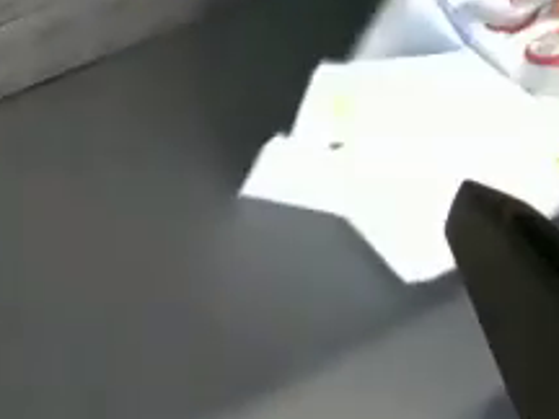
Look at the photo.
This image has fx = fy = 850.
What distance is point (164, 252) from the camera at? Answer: 12.7 in
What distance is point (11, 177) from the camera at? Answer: 12.5 in
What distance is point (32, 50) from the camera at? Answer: 12.1 in
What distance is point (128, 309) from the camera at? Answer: 12.2 in
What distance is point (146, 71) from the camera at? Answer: 13.8 in
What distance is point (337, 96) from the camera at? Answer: 10.4 in
